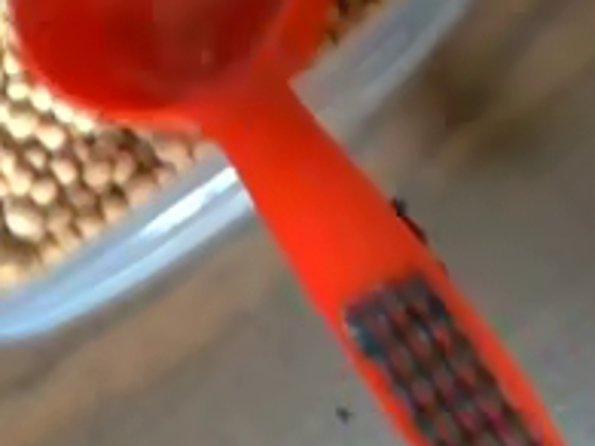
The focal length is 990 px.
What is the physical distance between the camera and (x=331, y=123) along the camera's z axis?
178 millimetres

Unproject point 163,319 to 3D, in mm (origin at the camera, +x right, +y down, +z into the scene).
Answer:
(-36, 25, 260)

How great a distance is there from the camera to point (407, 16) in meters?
0.174

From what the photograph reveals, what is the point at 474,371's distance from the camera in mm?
161

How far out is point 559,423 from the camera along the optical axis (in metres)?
0.241

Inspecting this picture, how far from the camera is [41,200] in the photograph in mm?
204

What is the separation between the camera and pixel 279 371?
10.02 inches

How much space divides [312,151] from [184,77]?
0.032 metres

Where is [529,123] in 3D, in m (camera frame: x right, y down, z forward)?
(0.052, -0.023, 0.238)

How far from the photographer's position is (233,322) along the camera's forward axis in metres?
0.256

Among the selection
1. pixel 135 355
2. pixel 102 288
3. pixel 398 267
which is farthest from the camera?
pixel 135 355

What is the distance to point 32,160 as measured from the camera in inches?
8.23

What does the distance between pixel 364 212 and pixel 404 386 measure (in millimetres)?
28

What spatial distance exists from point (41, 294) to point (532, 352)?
0.117 m

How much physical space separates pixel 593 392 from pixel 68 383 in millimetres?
132

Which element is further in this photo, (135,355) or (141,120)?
(135,355)

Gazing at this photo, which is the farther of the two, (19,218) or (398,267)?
(19,218)
